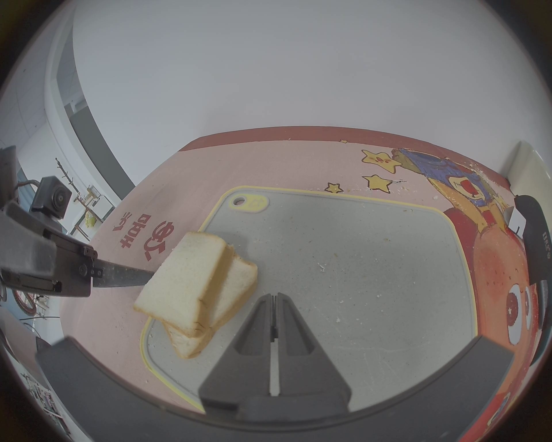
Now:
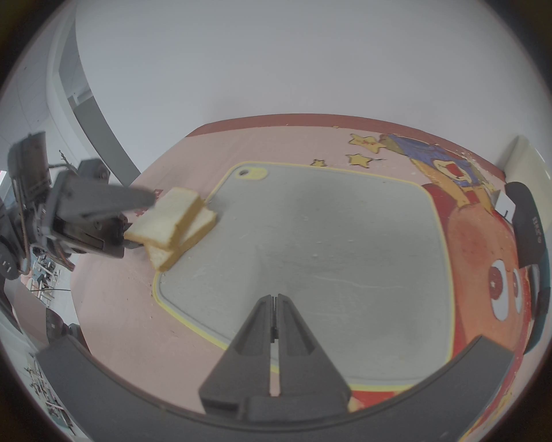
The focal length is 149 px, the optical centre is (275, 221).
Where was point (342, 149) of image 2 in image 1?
[357, 169]
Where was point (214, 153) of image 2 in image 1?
[209, 172]
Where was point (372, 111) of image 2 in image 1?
[379, 123]
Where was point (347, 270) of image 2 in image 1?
[382, 334]
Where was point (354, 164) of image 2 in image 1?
[374, 188]
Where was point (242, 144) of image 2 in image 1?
[241, 162]
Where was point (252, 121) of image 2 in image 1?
[251, 134]
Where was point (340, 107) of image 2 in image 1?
[346, 118]
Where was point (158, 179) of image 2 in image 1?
[146, 201]
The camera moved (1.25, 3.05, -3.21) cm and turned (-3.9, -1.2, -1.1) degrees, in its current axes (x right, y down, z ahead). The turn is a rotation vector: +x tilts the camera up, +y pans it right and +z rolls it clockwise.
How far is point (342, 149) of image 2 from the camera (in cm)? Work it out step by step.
Match in image 1: (357, 169)
Lens distortion: too large to triangulate
Depth by eye ≈ 20.4 cm
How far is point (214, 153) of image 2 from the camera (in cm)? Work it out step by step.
Match in image 1: (209, 172)
Lens distortion: too large to triangulate
Depth by eye ≈ 25.8 cm
